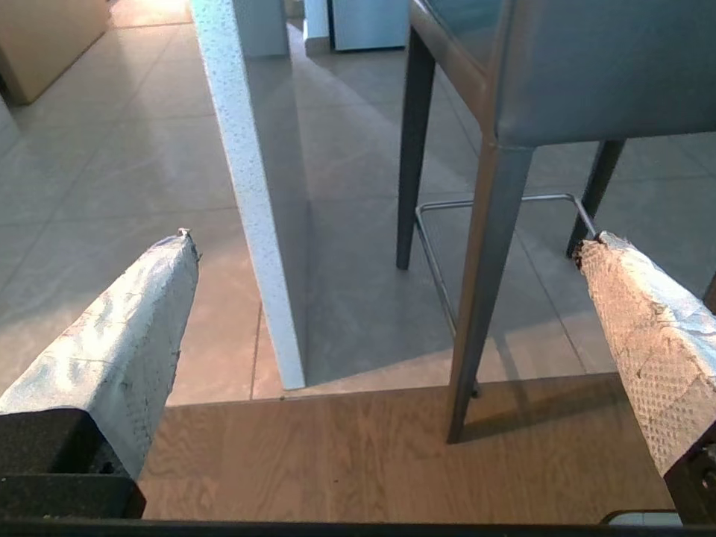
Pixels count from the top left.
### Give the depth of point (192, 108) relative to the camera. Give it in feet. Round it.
6 ft

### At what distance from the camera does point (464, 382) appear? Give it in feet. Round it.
2 ft

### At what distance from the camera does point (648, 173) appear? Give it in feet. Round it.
5 ft

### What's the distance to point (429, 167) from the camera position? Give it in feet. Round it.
5 ft

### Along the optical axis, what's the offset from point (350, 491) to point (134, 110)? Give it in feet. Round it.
4 ft

